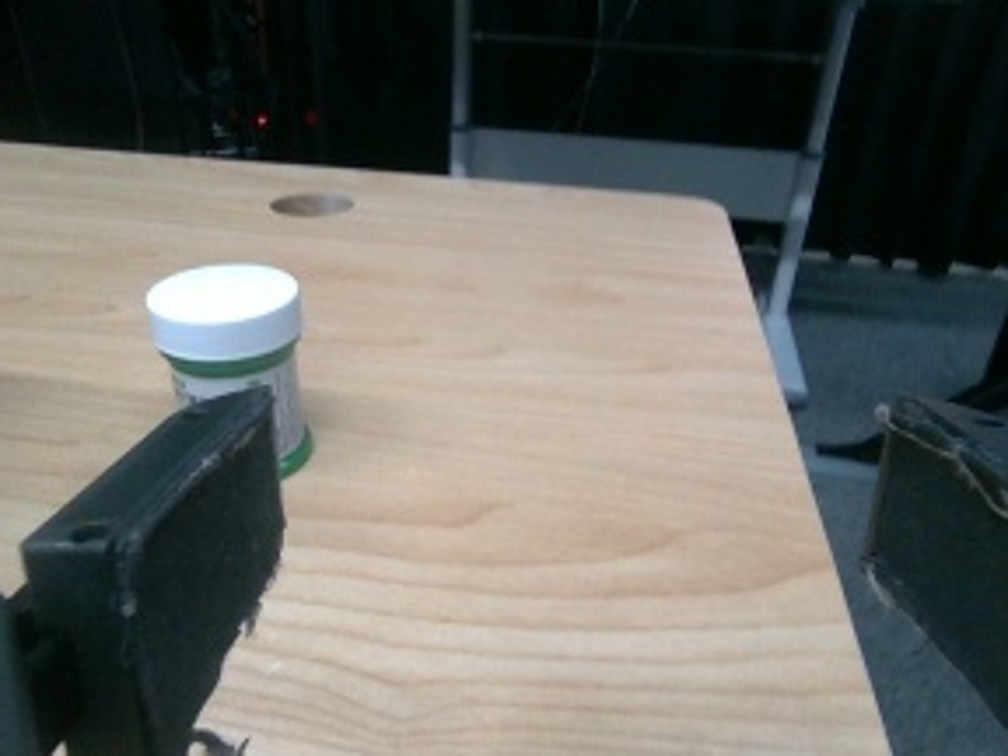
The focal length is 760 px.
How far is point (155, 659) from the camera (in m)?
0.066
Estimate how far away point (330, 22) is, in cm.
193.9
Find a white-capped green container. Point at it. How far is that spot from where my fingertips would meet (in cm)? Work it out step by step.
Where the fingertips would meet: at (559, 442), depth: about 11.2 cm
White-capped green container: at (225, 306), depth: about 19.8 cm
Ahead = object depth - fingertip depth = 19.8 - 11.2 = 8.6 cm
Right of the fingertips: about -8.0 cm
Down from the fingertips: about -3.1 cm
Total distance = sqrt(ahead^2 + right^2 + down^2) = sqrt(8.6^2 + (-8.0)^2 + (-3.1)^2) = 12.1 cm
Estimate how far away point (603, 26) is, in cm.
183.1
